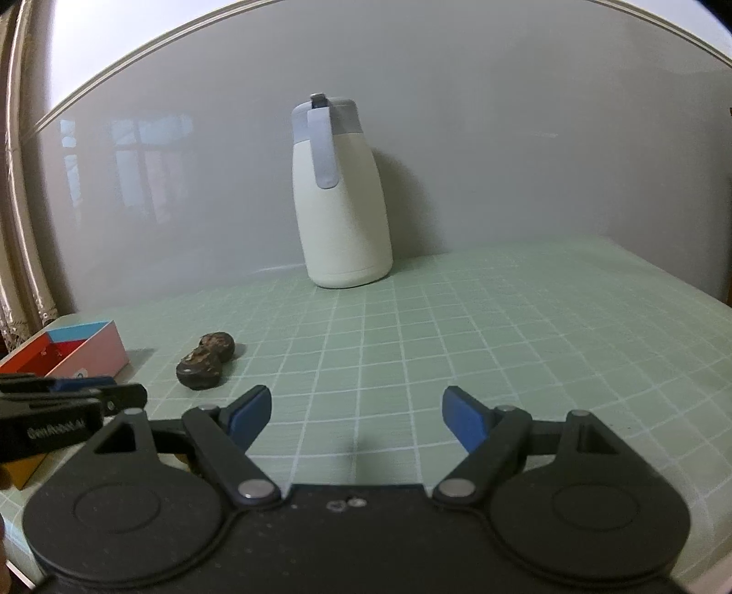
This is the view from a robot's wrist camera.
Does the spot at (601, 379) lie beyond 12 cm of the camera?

yes

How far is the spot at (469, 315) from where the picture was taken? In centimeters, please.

35.0 cm

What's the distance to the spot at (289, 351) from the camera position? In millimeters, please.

338 mm

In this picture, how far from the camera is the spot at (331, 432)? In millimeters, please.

221 mm

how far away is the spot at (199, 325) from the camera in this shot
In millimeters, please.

444 mm

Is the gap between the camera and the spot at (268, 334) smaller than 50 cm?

yes

